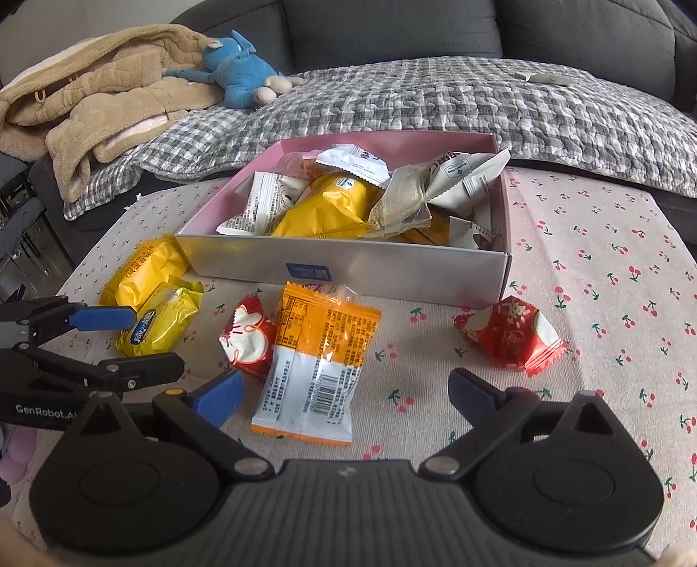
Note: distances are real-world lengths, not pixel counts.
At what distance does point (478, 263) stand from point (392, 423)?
9.7 centimetres

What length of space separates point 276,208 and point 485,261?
17.5 centimetres

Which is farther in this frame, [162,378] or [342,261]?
[342,261]

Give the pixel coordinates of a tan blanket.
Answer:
[96, 96]

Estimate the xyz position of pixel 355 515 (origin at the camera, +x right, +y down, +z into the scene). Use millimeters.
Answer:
(1, 34, 41)

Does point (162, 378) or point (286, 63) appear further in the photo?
point (286, 63)

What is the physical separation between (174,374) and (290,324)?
0.262 feet

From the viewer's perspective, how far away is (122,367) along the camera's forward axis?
0.446 feet

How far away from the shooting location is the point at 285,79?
571 mm

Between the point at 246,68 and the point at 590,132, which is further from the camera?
the point at 246,68

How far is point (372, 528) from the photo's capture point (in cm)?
3.9

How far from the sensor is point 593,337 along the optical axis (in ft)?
0.520

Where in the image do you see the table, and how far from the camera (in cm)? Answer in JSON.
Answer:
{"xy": [610, 261], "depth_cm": 19.4}

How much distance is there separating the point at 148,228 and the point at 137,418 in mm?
404

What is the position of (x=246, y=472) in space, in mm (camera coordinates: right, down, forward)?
(-18, 32, 52)

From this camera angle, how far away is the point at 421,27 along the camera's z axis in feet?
1.899

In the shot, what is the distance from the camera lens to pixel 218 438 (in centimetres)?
6.3

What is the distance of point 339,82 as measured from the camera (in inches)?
21.72

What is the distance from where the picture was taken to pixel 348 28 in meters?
0.620
